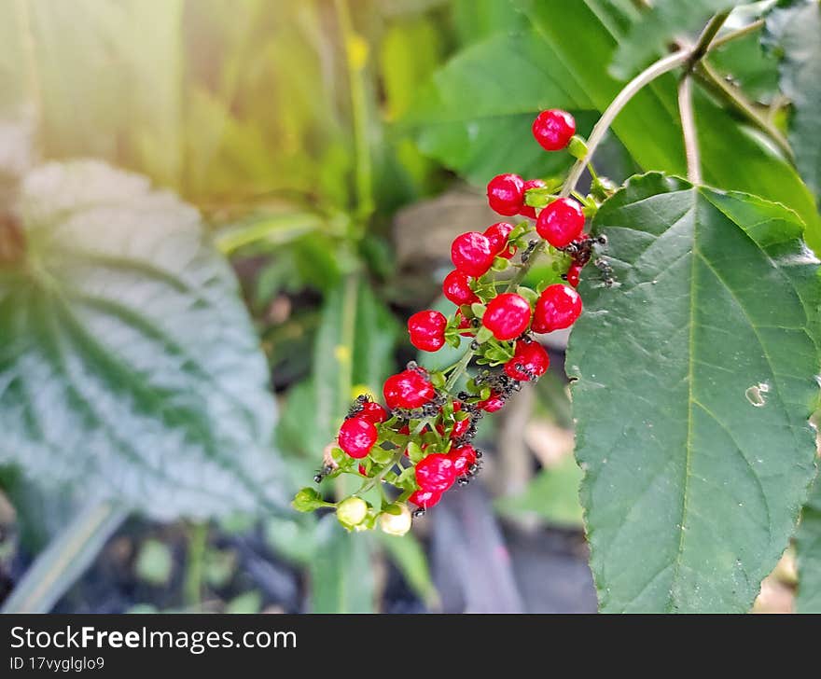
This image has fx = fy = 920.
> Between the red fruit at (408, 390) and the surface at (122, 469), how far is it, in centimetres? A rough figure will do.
5 centimetres
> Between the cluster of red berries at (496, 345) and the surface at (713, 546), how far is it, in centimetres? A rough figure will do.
3 centimetres
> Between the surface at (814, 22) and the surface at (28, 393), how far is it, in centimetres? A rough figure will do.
10 centimetres
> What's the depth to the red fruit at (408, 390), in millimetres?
84 millimetres
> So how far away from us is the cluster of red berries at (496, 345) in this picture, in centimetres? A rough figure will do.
8 centimetres
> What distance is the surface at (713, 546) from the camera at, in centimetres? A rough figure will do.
8 centimetres
